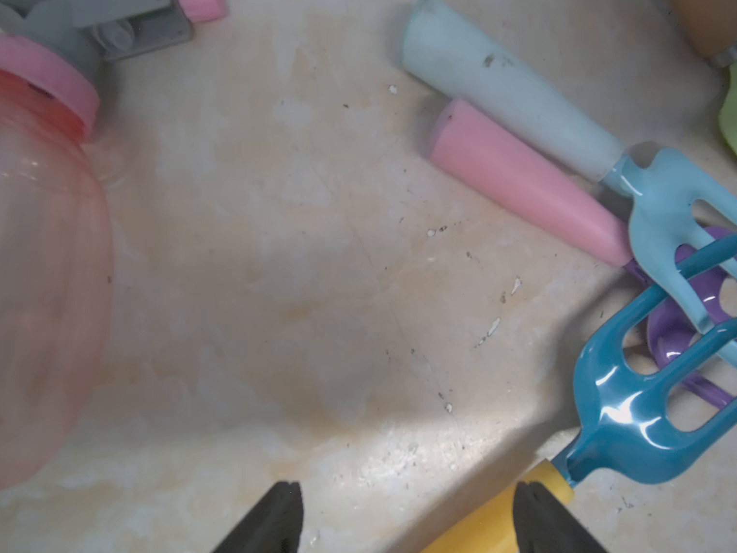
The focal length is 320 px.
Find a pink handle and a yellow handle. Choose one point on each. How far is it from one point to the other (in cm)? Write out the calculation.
Pink handle: pixel (476, 150), depth ≈ 13.1 cm
Yellow handle: pixel (469, 552), depth ≈ 14.5 cm
Offset in the image plane ≈ 16.1 cm
Depth offset = 14.5 - 13.1 = 1.4 cm
Total distance = √(offset in the image plane² + depth offset²) = √(16.1² + 1.4²) = 16.2 cm
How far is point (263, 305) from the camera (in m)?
0.148
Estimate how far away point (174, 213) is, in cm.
14.4
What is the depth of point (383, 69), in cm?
14.8
